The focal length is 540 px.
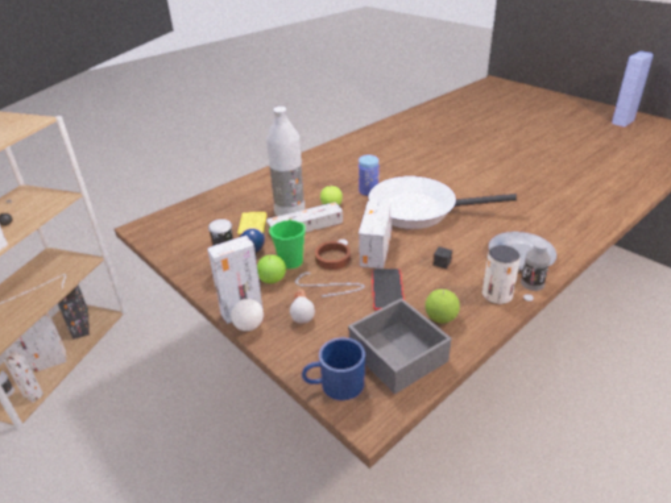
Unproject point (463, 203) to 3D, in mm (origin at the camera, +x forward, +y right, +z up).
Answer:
(1491, 357, 134)

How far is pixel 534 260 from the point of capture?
47.20 inches

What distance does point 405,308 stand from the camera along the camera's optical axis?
113.6 cm

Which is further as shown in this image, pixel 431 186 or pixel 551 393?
pixel 551 393

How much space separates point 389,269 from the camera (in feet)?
4.309

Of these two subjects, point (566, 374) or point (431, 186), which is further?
point (566, 374)

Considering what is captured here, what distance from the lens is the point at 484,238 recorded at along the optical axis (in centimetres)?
141.8

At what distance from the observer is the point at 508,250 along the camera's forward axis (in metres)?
1.166

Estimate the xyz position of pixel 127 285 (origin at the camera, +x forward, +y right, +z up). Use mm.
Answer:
(2305, -885, -142)

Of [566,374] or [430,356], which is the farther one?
[566,374]

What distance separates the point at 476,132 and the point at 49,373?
5.758 feet

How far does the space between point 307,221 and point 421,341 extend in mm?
500

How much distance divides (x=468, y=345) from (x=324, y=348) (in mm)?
308

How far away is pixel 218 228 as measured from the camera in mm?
1258

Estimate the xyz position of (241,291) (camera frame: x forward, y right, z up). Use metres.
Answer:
(1.166, -0.202, -0.087)

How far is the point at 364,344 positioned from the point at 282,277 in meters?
0.322

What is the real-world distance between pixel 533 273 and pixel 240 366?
3.619 ft

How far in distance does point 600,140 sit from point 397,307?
1.218 metres

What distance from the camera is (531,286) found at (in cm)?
123.5

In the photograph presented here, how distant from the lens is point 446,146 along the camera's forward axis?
1887 millimetres

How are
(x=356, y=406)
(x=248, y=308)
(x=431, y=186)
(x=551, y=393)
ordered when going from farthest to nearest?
1. (x=551, y=393)
2. (x=431, y=186)
3. (x=248, y=308)
4. (x=356, y=406)

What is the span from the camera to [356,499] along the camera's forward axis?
1.498 meters

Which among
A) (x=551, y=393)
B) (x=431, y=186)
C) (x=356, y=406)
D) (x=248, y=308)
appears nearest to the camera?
(x=356, y=406)
